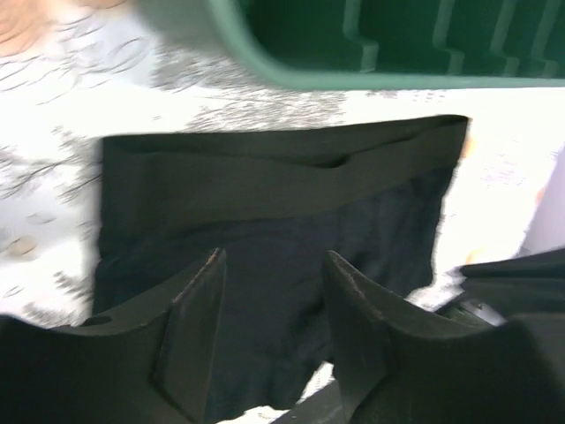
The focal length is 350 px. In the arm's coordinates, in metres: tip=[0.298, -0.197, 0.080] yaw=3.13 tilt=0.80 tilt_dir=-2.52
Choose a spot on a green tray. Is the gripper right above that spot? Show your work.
Green tray: at (303, 44)
Where the gripper would land: (207, 213)
Offset right in the picture ≈ 0.026 m
Offset up in the picture ≈ 0.083 m
Picture right, in the arm's axes = (cos(yaw), sin(yaw)) = (cos(3.13), sin(3.13)) = (-1.000, 0.012)
Picture up, in the arm's axes = (-sin(yaw), cos(yaw)) = (-0.012, -1.000)
Move = offset right * picture right + offset up * picture up = 0.026 * (-1.000, 0.012) + 0.083 * (-0.012, -1.000) = (-0.027, -0.083) m
Target = tip + move = (0.298, -0.197) + (-0.027, -0.083) = (0.271, -0.280) m
Length of the move = sqrt((-0.027)^2 + (-0.083)^2) = 0.087 m
Lined up (within 0.02 m)? 0.087 >= 0.02, so no
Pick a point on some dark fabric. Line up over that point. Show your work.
Dark fabric: at (277, 198)
Where the gripper would land: (207, 213)
Offset right in the picture ≈ 0.050 m
Offset up in the picture ≈ -0.004 m
Picture right, in the arm's axes = (cos(yaw), sin(yaw)) = (cos(3.13), sin(3.13)) = (-1.000, 0.012)
Picture up, in the arm's axes = (-sin(yaw), cos(yaw)) = (-0.012, -1.000)
Move = offset right * picture right + offset up * picture up = 0.050 * (-1.000, 0.012) + (-0.004) * (-0.012, -1.000) = (-0.050, 0.005) m
Target = tip + move = (0.298, -0.197) + (-0.050, 0.005) = (0.248, -0.192) m
Length of the move = sqrt((-0.050)^2 + 0.005^2) = 0.050 m
Lined up before the move (within 0.02 m)? 0.050 >= 0.02, so no
